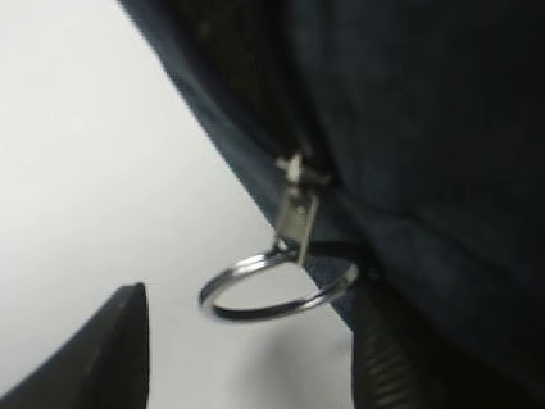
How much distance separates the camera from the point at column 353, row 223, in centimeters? 10.9 centimeters
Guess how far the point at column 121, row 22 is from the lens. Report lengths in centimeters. 26.5 centimeters
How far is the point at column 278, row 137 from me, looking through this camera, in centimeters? 9.6 centimeters
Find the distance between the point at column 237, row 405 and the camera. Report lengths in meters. 0.178 meters
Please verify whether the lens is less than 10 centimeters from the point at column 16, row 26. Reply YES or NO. NO
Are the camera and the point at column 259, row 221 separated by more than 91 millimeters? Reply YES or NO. YES
